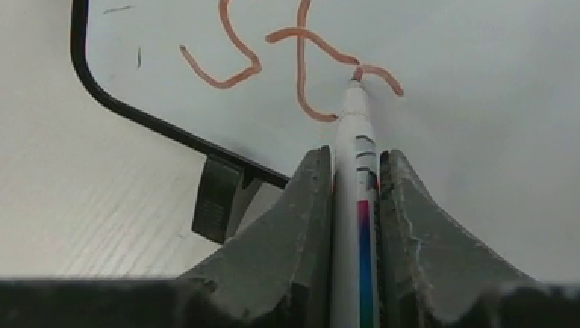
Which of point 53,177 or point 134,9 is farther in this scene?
point 53,177

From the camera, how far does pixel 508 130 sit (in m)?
0.186

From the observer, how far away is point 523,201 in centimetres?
19.6

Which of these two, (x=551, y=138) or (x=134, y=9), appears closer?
(x=551, y=138)

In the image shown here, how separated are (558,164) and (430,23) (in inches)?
2.20

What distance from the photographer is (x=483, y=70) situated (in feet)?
0.586

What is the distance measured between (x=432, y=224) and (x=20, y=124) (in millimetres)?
205

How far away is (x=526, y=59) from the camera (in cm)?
17.2

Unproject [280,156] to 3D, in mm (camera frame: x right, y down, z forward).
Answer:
(-2, -3, 227)

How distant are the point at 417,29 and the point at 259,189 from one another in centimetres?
9.5

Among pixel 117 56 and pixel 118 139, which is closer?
pixel 117 56

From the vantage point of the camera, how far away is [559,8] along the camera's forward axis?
160 millimetres

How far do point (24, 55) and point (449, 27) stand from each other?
0.577ft

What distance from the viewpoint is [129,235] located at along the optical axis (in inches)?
9.77

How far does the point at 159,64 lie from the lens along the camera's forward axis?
8.92 inches

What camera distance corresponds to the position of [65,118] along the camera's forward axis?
0.261m

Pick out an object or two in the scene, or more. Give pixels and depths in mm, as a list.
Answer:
- white marker (350, 162): 145 mm

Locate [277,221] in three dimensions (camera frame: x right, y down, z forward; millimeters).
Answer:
(-1, 8, 102)
